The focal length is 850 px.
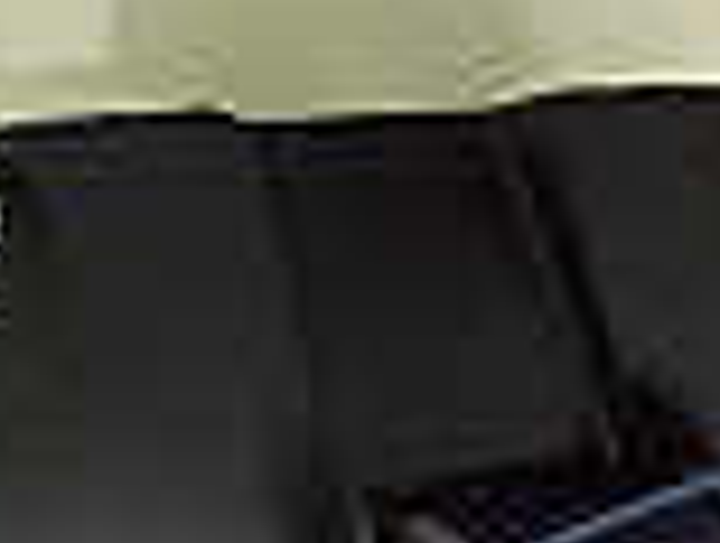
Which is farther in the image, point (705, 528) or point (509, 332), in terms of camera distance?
point (509, 332)

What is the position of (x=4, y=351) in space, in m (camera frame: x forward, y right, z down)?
(0.404, -0.176, 0.039)

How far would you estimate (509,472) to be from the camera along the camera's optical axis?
1.596 feet

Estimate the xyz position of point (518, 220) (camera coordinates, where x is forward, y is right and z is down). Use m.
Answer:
(0.565, 0.101, -0.032)

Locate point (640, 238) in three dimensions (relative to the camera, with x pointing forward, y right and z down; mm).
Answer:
(545, 170, -19)

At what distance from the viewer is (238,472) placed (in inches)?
16.25

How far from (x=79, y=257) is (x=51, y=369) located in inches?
2.39

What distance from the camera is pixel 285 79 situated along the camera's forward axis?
2.690ft

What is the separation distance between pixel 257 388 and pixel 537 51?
24.62 inches

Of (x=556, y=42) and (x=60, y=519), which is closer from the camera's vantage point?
(x=60, y=519)

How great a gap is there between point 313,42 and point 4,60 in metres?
0.289

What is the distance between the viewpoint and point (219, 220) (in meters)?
0.456

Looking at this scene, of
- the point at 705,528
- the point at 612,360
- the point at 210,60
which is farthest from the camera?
the point at 210,60

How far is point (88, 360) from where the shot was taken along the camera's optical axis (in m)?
0.415

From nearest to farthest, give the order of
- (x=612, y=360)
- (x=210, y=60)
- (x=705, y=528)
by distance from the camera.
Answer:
(x=705, y=528) < (x=612, y=360) < (x=210, y=60)

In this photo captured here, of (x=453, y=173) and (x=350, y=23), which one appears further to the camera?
(x=350, y=23)

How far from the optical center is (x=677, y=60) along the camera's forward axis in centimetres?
99.6

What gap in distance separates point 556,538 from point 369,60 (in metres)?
0.593

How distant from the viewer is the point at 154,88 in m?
0.770

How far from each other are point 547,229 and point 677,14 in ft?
1.888

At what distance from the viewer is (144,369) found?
0.421m

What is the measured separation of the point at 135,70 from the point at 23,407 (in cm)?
44.6

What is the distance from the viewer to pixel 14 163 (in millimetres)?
433
